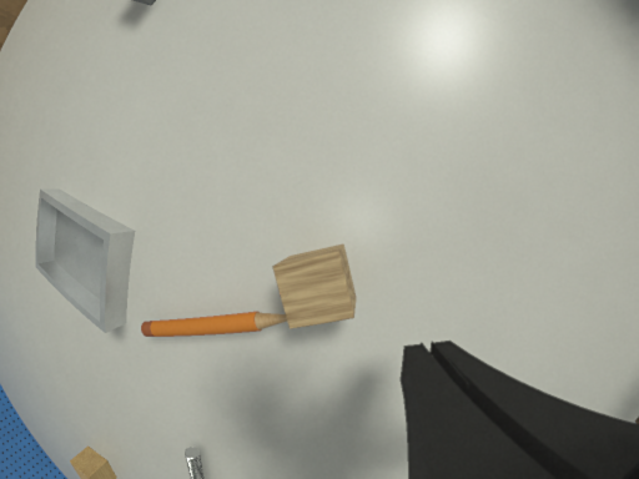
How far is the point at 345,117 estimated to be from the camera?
0.123m

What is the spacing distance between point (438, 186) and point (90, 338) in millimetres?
279

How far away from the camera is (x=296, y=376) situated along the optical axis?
14.1 centimetres

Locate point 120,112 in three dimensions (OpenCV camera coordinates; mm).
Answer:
(-137, -87, 144)

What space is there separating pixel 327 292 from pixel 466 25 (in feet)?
0.515

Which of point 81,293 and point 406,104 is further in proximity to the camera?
point 81,293

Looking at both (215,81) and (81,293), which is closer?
(215,81)

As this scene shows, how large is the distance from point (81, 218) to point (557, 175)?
0.279 meters

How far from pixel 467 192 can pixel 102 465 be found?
47.9cm

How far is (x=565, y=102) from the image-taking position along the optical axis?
0.328 ft

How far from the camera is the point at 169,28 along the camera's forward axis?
0.132 m

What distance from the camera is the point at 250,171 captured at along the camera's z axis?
5.23 inches

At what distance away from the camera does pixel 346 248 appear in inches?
5.09

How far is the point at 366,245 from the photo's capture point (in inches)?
5.02

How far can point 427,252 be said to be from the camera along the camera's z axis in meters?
0.123

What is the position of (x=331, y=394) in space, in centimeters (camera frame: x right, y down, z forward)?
(0.7, 8.7, 13.9)

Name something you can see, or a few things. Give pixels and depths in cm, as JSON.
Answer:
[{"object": "bolt", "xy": [194, 463], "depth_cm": 14.4}, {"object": "pen", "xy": [212, 324], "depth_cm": 13.4}, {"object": "tray", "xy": [81, 257], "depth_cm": 15.9}, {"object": "block", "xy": [316, 287], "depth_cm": 10.6}]

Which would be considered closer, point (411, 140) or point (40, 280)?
point (411, 140)
